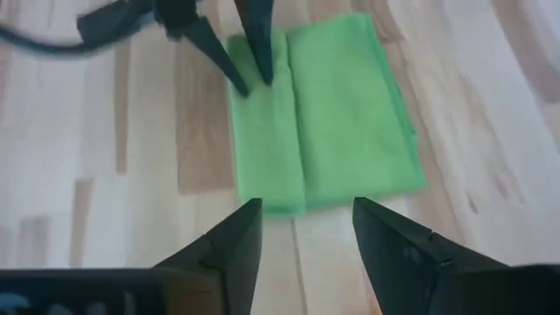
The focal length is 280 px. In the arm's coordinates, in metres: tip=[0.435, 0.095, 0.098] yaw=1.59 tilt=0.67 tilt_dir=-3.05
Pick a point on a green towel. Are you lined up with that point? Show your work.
Green towel: at (325, 136)
Where the gripper would land, going straight down: (301, 227)
Error right in the image ≈ 0.022 m
Error up in the image ≈ 0.076 m
Image right, in the arm's axes = (cos(yaw), sin(yaw)) = (cos(1.59), sin(1.59)) = (-0.019, 1.000)
Image up, in the arm's axes = (-sin(yaw), cos(yaw)) = (-1.000, -0.019)
Move = error right · image right + error up · image up = 0.022 · (-0.019, 1.000) + 0.076 · (-1.000, -0.019) = (-0.076, 0.021) m
Goal = tip + move = (0.435, 0.095) + (-0.076, 0.021) = (0.359, 0.116) m
Distance to move = √((-0.076)² + 0.021²) = 0.079 m
Lined up (within 0.02 m)? 0.079 ≥ 0.02, so no
